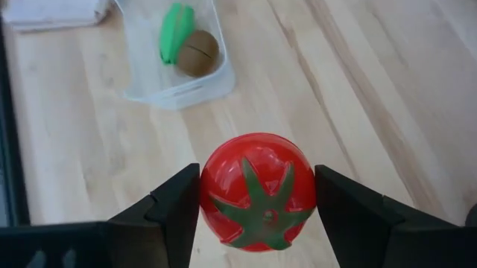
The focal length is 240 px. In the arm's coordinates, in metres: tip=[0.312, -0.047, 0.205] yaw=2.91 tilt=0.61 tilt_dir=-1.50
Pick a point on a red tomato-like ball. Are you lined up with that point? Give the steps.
Red tomato-like ball: at (257, 190)
Going straight down, the gripper lands at: (262, 178)
Error right in the picture ≈ 0.000 m
Error up in the picture ≈ -0.006 m
Picture right, in the arm's axes = (cos(yaw), sin(yaw)) = (cos(2.91), sin(2.91)) = (-0.973, 0.230)
Picture up, in the arm's axes = (-sin(yaw), cos(yaw)) = (-0.230, -0.973)
Move = error right × picture right + error up × picture up = 0.000 × (-0.973, 0.230) + (-0.006) × (-0.230, -0.973) = (0.001, 0.006) m
Goal = tip + move = (0.312, -0.047) + (0.001, 0.006) = (0.313, -0.041) m
Distance to move = √(0.001² + 0.006²) = 0.006 m
Lined up (within 0.02 m)? 0.006 < 0.02, so yes
